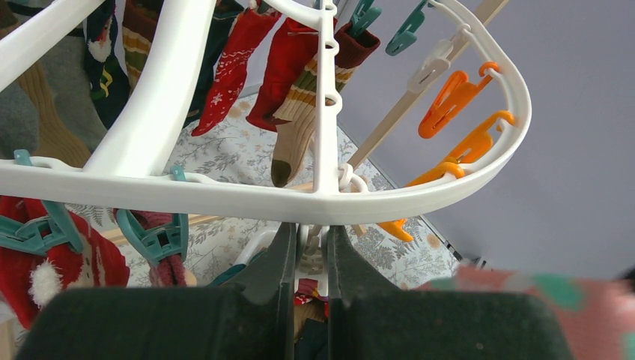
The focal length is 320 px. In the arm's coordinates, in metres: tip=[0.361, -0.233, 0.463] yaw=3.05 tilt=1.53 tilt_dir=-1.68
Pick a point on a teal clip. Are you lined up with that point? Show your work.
Teal clip: pixel (173, 232)
Where the gripper would land if it went straight down: (314, 223)
Gap right in the picture: about -0.058 m
Gap up in the picture: about -0.010 m
Picture right, in the arm's axes = (cos(yaw), sin(yaw)) = (cos(3.05), sin(3.05)) = (-0.996, 0.091)
Picture up, in the arm's axes = (-sin(yaw), cos(yaw)) = (-0.091, -0.996)
Move = gap right * picture right + gap up * picture up = -0.058 * (-0.996, 0.091) + (-0.010) * (-0.091, -0.996) = (0.059, 0.005) m
New position = tip + move = (0.361, -0.233) + (0.059, 0.005) = (0.420, -0.228) m
Distance to move = sqrt(0.059^2 + 0.005^2) = 0.059 m
Lined up (within 0.02 m)? 0.059 >= 0.02, so no
